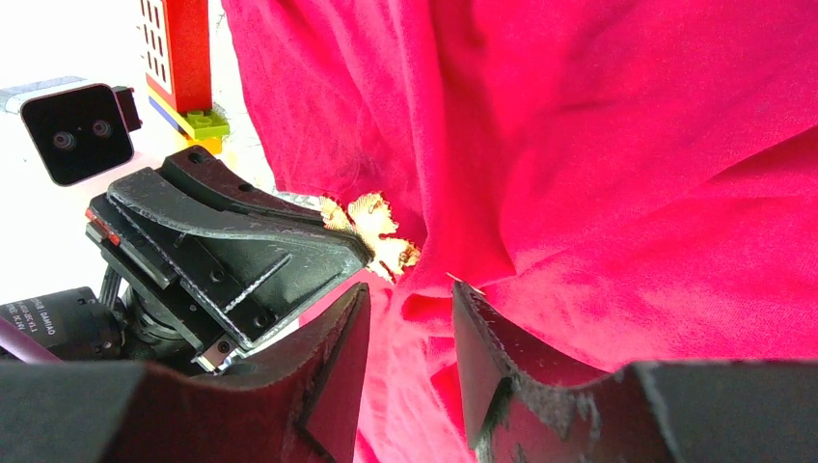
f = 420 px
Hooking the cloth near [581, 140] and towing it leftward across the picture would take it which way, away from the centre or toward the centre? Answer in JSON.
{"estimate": "toward the centre"}
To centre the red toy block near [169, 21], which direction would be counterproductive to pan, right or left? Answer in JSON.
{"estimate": "right"}
